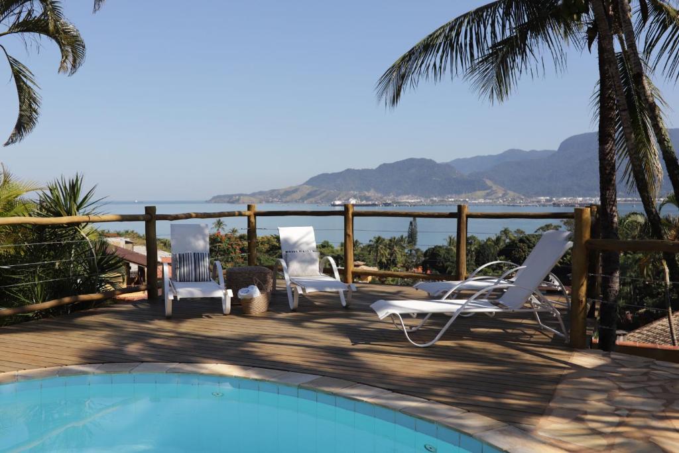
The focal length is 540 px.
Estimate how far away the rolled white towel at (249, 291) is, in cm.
561.7
